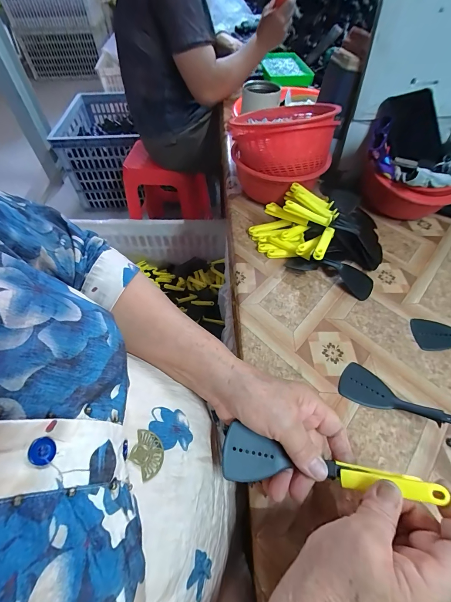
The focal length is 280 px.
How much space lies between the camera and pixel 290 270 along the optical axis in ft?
1.48

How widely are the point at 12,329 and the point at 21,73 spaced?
2.06 m

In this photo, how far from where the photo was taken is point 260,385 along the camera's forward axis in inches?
9.93

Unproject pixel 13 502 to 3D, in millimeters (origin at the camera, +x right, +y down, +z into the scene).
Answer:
(-92, 87, 122)

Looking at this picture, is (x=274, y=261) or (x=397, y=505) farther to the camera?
(x=274, y=261)

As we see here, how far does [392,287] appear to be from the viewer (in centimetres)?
43.3

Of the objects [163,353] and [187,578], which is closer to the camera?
[187,578]

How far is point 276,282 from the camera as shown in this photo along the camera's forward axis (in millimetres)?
439

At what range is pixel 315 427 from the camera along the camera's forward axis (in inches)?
10.60

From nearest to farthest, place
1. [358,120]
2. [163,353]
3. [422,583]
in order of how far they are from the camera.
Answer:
[422,583], [163,353], [358,120]

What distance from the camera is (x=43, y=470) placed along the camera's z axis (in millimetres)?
134

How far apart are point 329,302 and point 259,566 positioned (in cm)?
31.4

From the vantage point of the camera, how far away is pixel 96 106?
179.5cm

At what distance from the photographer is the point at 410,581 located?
17.5 centimetres

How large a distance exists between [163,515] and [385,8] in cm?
65.3

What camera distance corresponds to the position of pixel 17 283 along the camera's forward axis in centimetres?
18.8

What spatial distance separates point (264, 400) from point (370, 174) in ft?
1.50

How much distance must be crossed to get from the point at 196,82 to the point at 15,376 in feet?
2.94

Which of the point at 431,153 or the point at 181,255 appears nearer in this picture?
the point at 431,153

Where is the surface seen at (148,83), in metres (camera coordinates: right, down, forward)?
(-0.240, -0.673, 0.875)

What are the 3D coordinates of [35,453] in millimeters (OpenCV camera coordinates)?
(-91, 73, 134)

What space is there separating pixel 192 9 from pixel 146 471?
3.227 ft

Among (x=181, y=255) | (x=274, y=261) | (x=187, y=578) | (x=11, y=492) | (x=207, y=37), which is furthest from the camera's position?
(x=181, y=255)
